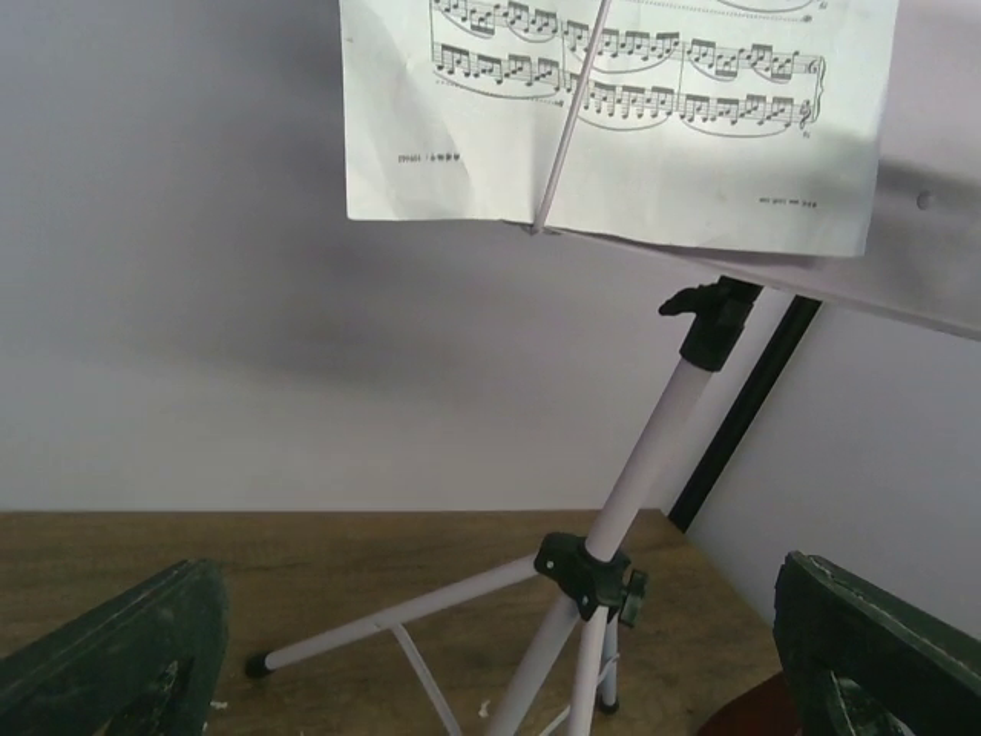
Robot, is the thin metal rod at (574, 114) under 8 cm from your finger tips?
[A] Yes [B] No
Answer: [B]
